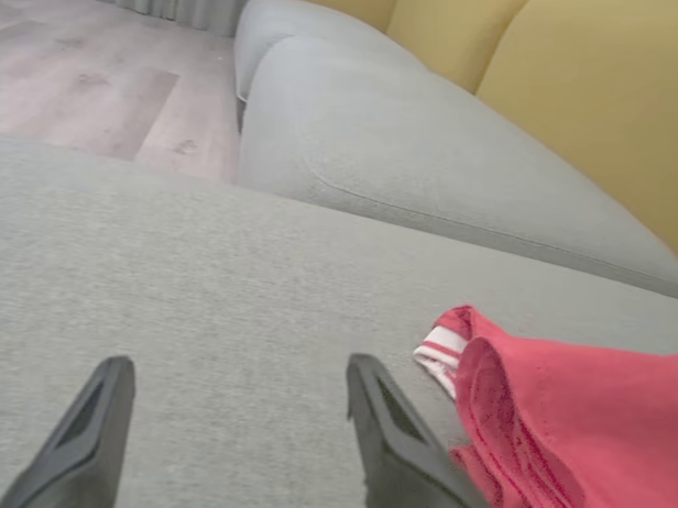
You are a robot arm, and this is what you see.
[request] Could you check if point (165, 43) is closer to the camera than 200 in? (Y/N)
[reply] Y.
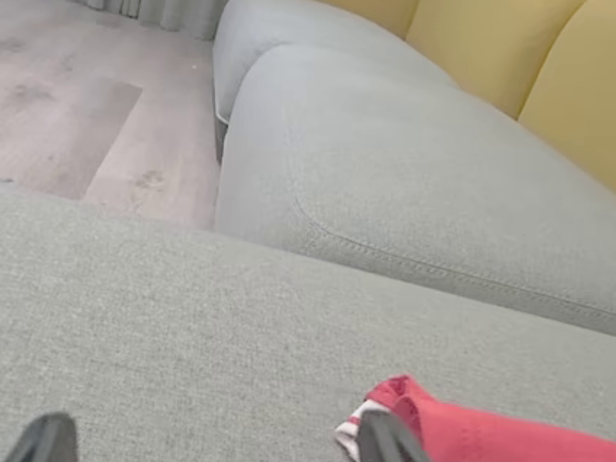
[request] Could you check if point (558, 16) is closer to the camera than 30 in? (Y/N)
[reply] N.
